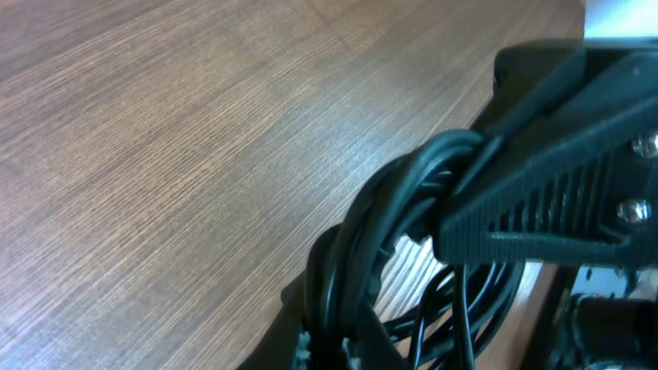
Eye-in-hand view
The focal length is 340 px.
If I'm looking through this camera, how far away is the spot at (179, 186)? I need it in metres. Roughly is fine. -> 0.27 m
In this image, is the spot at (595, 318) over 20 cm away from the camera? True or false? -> True
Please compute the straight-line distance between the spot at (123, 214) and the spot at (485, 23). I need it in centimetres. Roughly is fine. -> 51 cm
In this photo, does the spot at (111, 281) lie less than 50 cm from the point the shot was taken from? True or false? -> True
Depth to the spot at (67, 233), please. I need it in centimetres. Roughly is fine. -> 23 cm
